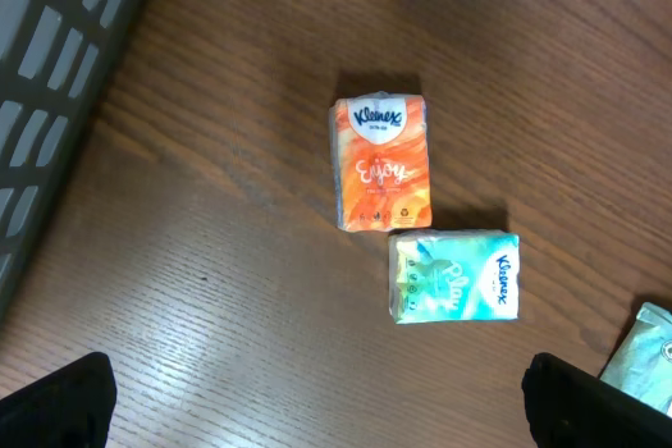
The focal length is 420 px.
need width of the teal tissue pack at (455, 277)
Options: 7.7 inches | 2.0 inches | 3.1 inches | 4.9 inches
2.0 inches
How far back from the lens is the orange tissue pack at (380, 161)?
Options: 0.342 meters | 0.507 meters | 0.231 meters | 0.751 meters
0.231 meters
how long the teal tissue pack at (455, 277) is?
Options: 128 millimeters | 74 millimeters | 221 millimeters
74 millimeters
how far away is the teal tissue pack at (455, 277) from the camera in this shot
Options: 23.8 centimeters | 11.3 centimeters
23.8 centimeters
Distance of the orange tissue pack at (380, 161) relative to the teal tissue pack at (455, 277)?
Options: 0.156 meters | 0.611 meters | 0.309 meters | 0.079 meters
0.079 meters
